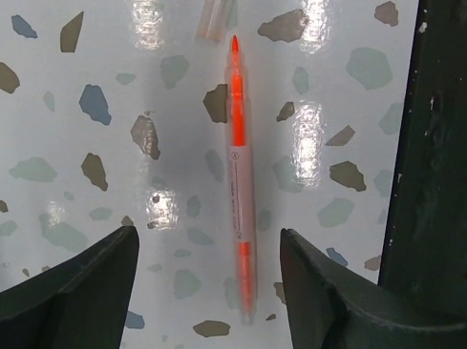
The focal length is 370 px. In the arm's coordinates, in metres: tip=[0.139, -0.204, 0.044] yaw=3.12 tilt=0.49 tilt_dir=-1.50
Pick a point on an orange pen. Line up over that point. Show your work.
Orange pen: at (238, 105)
Where the gripper would land: (214, 198)
Gap right in the picture ~ 0.011 m
Gap up in the picture ~ 0.045 m
Picture right, in the arm's axes = (cos(yaw), sin(yaw)) = (cos(3.12), sin(3.12)) = (-1.000, 0.022)
Picture up, in the arm's axes = (-sin(yaw), cos(yaw)) = (-0.022, -1.000)
Move = gap right * picture right + gap up * picture up = 0.011 * (-1.000, 0.022) + 0.045 * (-0.022, -1.000) = (-0.012, -0.045) m
Target = tip + move = (0.139, -0.204) + (-0.012, -0.045) = (0.127, -0.249) m
Length of the move = sqrt((-0.012)**2 + (-0.045)**2) = 0.047 m
Lined up before the move (within 0.02 m)? 0.047 >= 0.02, so no
